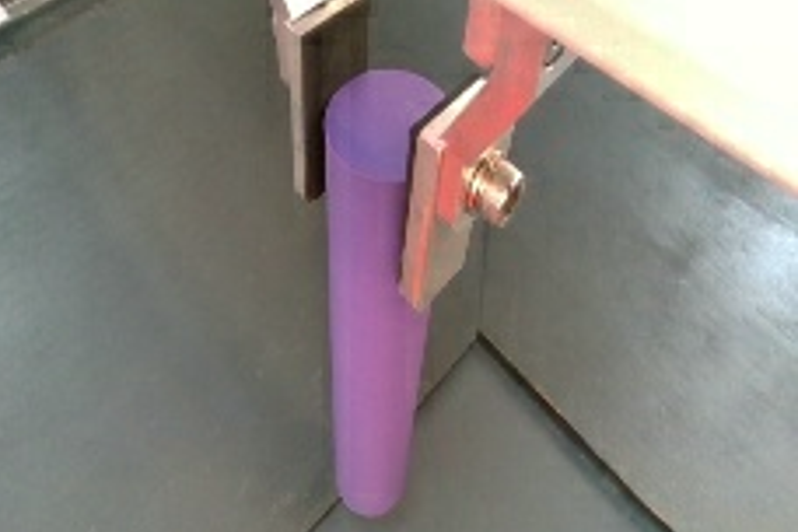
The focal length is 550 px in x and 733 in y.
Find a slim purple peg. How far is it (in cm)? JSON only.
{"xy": [376, 337], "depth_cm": 17.3}
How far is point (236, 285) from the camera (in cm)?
25.9
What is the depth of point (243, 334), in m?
0.262
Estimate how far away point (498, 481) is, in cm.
30.4
